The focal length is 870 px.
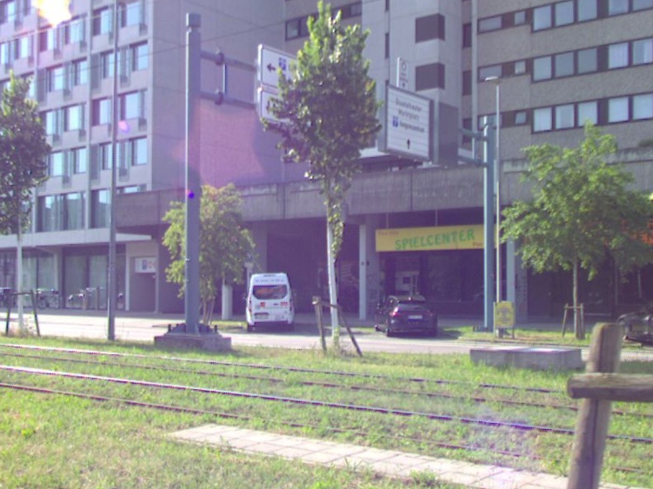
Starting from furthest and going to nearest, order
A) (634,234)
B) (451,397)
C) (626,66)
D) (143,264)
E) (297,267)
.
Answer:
1. (297,267)
2. (143,264)
3. (626,66)
4. (634,234)
5. (451,397)

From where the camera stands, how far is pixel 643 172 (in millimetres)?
32659

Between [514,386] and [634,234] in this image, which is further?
[634,234]

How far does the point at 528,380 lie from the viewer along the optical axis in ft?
42.5

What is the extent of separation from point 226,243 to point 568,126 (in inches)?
924

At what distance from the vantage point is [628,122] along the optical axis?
46288mm

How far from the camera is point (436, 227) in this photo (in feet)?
130

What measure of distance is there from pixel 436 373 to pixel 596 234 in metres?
17.7

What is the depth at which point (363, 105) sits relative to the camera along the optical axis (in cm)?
1797

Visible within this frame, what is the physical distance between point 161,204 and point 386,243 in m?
12.5

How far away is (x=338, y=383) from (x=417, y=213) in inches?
1020

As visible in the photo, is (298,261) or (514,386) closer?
(514,386)

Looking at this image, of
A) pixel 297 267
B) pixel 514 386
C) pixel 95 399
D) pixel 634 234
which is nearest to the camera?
pixel 95 399

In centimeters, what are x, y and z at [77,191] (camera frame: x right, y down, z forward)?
(-1593, -331, 5442)

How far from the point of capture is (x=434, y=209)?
124 ft

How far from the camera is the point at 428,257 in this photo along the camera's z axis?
45895 mm

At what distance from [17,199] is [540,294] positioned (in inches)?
1053

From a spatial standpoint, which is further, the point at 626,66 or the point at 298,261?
the point at 298,261

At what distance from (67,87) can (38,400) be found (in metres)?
48.7

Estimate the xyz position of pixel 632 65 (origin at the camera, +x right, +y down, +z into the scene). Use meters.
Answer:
(15.67, -8.94, 46.39)

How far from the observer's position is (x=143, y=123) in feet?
168

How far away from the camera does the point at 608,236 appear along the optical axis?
94.8ft

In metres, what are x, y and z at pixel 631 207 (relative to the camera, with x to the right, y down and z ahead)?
(9.44, -1.13, 27.96)
